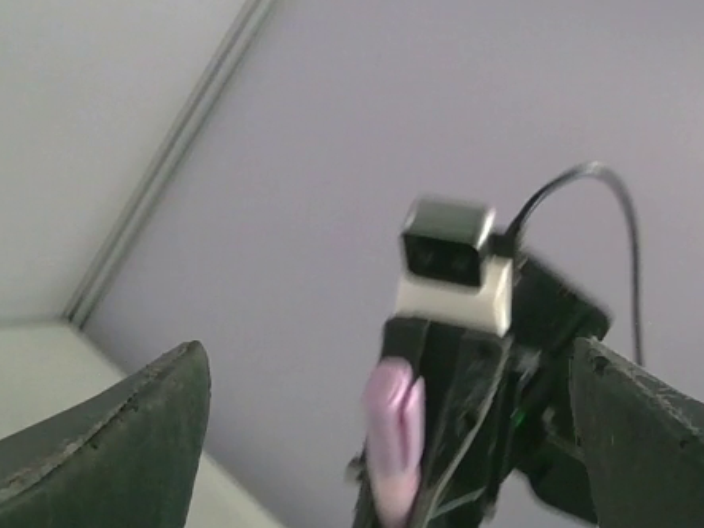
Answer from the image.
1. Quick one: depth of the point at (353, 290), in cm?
Approximately 90.8 centimetres
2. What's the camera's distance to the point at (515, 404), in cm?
Approximately 32.9 centimetres
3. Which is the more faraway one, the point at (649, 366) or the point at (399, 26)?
The point at (399, 26)
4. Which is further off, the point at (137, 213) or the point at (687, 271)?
The point at (137, 213)
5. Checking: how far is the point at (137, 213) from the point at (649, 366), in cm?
Approximately 72.5 centimetres
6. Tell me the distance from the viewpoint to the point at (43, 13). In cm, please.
Approximately 72.5 centimetres
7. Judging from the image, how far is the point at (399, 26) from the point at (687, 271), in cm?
Approximately 47.5 centimetres
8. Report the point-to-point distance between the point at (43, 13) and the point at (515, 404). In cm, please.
Approximately 64.9 centimetres
